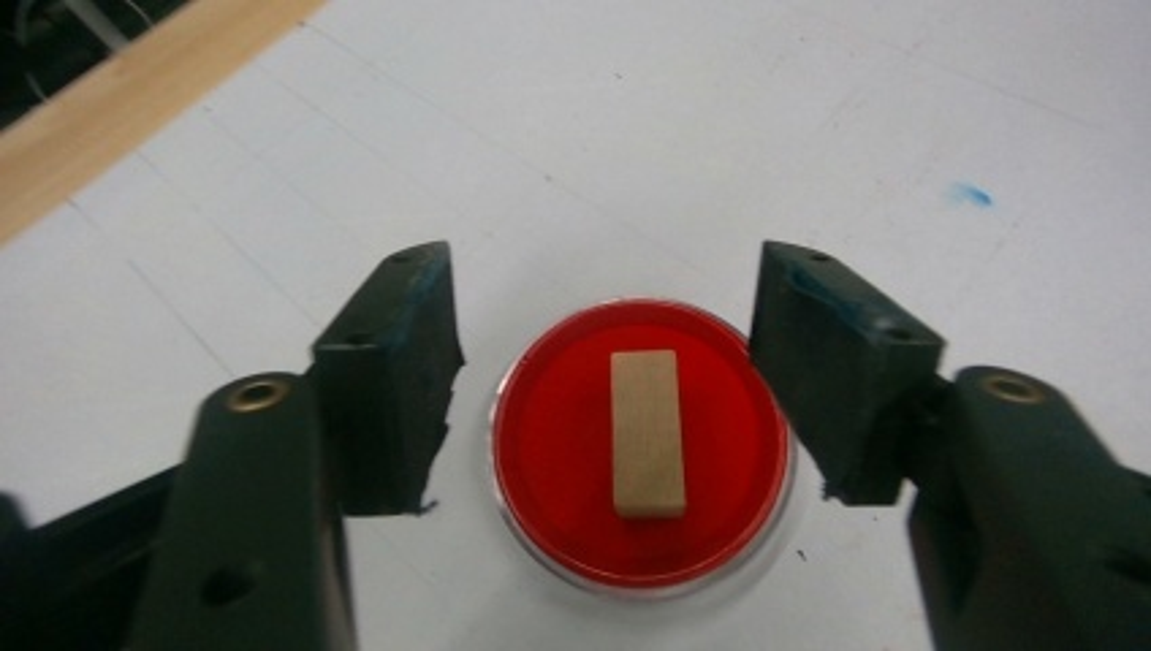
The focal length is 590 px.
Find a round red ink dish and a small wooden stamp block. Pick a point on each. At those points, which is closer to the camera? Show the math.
Round red ink dish: pixel (544, 459), depth ≈ 15.3 cm
Small wooden stamp block: pixel (647, 432), depth ≈ 12.8 cm
Depths: 12.8 < 15.3
Answer: small wooden stamp block
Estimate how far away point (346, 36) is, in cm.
25.5
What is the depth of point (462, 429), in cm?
17.3
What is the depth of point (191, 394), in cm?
18.8
